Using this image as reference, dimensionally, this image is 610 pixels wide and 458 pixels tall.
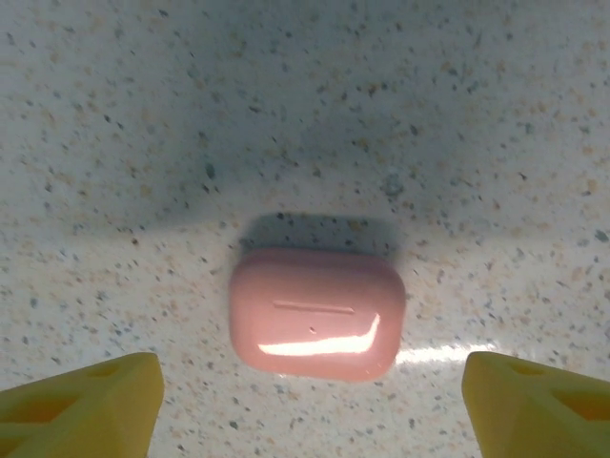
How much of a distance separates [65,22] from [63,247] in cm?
8.1

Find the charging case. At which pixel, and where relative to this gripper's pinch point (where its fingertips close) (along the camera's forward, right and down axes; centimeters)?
[316, 316], offset (3.0, 0.2, -0.7)

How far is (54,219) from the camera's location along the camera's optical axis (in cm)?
14.3

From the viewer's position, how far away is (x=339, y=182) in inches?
5.10

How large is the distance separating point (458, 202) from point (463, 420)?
0.086 m

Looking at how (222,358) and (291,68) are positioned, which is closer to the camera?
(291,68)

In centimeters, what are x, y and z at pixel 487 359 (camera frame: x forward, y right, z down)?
(8.3, 4.1, 2.8)

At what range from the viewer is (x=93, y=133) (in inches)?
5.29

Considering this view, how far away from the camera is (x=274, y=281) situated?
0.124 meters

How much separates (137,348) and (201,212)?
65mm

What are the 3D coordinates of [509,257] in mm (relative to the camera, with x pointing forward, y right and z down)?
(129, 71, 8)

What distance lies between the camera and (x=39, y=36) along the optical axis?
0.129m

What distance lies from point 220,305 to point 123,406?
0.224ft

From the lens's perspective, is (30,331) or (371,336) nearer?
(371,336)

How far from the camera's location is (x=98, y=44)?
12.7 centimetres

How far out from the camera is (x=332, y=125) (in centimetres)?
12.6

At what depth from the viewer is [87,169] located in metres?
0.138
